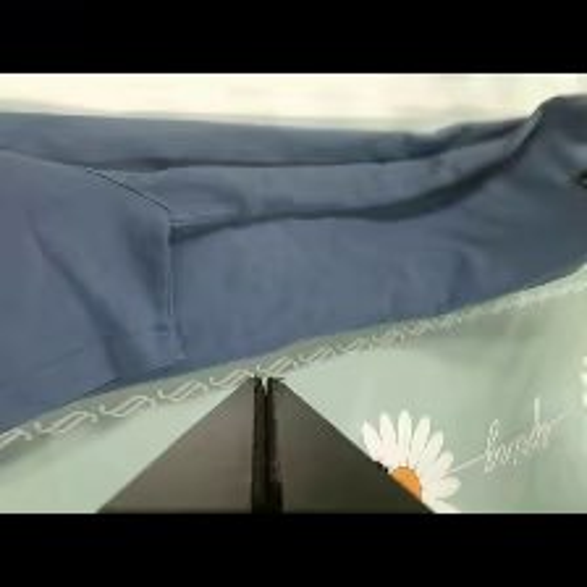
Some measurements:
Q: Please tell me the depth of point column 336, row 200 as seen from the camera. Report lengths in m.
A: 0.460 m, roughly.
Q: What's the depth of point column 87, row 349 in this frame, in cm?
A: 34.1 cm from the camera.
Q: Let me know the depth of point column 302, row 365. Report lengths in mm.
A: It's roughly 419 mm from the lens.
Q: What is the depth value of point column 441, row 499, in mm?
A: Estimated at 472 mm.
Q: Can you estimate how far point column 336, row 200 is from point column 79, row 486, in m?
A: approx 0.261 m
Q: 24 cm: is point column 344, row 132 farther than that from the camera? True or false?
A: True.
